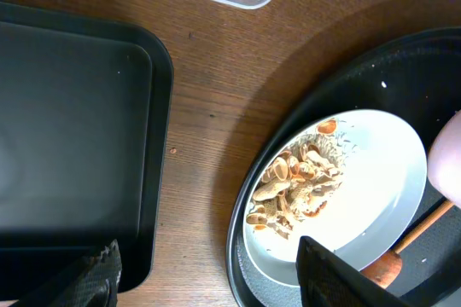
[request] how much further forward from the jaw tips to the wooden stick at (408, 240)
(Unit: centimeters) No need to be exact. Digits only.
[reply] 17
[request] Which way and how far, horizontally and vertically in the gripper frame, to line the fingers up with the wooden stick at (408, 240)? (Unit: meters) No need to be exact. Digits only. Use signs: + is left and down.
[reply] [-0.23, 0.16]
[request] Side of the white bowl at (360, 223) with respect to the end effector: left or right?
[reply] right
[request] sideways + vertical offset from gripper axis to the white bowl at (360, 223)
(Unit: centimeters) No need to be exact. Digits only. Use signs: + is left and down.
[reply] [-16, 12]
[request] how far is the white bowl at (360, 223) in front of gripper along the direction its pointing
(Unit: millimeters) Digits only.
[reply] 161
